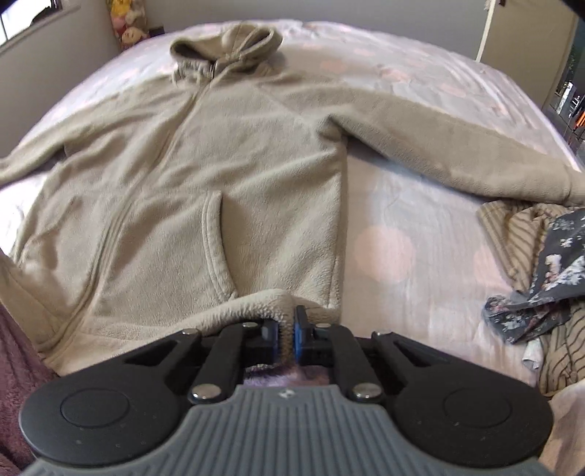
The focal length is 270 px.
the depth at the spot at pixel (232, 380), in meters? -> Roughly 0.062 m.
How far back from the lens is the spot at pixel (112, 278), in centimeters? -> The depth is 24.8 cm.
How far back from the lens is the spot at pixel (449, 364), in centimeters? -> Around 6.2 cm.
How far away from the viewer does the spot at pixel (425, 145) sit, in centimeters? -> It's 33.0 cm away.
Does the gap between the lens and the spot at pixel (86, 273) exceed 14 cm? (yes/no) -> yes
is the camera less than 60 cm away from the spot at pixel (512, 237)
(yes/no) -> yes
